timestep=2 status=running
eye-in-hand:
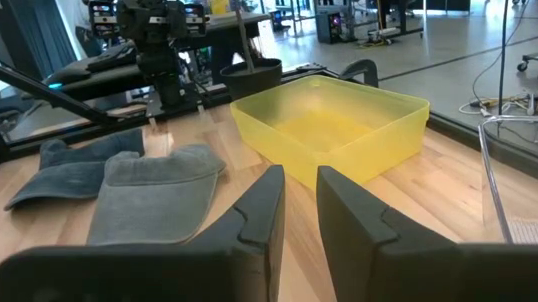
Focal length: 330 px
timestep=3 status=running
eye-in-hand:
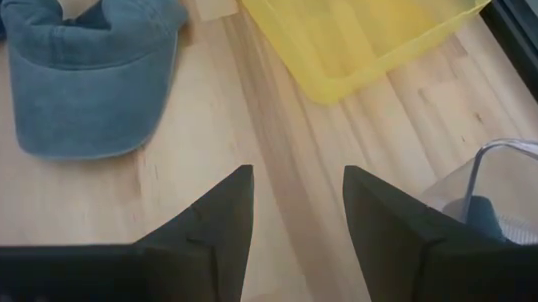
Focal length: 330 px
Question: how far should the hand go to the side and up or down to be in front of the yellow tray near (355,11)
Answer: right by 8.0 centimeters / up by 4.7 centimeters

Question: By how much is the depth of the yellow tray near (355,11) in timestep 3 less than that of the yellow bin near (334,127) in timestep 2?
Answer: 19.4 centimeters

